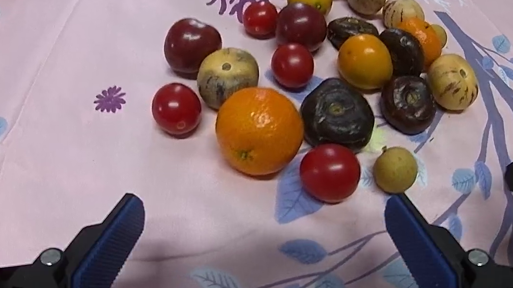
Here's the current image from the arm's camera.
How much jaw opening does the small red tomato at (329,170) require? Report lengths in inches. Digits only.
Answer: 1.3
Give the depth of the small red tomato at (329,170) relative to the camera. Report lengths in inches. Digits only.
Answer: 5.6
